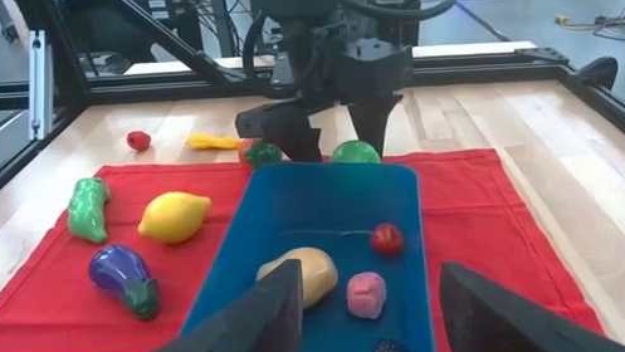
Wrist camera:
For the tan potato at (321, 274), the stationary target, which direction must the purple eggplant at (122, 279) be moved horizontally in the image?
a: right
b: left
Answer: a: right
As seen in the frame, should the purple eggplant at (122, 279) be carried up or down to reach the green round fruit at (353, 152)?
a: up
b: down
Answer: a: up
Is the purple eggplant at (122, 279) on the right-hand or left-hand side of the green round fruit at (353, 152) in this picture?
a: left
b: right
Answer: a: left
